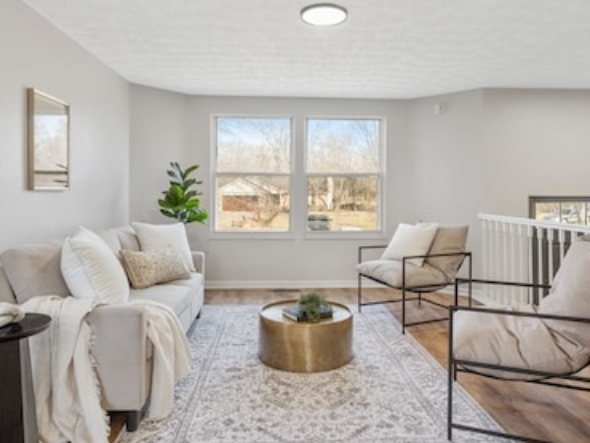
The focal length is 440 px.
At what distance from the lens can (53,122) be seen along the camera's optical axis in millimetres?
3184

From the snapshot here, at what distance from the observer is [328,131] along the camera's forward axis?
545cm

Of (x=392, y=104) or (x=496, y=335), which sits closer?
(x=496, y=335)

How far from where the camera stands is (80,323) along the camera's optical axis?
209cm

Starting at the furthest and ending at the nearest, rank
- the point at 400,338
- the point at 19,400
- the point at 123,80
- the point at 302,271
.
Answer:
the point at 302,271, the point at 123,80, the point at 400,338, the point at 19,400

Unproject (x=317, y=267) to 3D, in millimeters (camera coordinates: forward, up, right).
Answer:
(5492, -555, 285)

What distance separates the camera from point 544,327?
2.11 m

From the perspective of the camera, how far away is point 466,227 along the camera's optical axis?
4.07m

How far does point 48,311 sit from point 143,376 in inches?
21.2

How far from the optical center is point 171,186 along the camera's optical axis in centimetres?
480

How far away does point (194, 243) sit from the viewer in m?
5.39

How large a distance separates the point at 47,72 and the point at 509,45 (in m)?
3.43

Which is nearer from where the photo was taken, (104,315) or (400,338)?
(104,315)

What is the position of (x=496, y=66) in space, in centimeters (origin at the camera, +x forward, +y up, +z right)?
(388, 141, 183)

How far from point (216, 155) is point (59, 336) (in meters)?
3.57

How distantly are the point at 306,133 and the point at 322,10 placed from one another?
2745 mm

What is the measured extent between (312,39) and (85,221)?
2.43m

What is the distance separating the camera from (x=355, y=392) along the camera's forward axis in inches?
105

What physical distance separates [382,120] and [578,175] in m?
2.27

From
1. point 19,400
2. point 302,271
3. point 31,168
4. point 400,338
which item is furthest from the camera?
point 302,271

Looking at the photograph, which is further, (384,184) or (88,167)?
(384,184)

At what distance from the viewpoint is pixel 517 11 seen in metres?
2.69

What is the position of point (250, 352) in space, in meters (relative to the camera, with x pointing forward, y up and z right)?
(3.31, -0.95, -0.32)
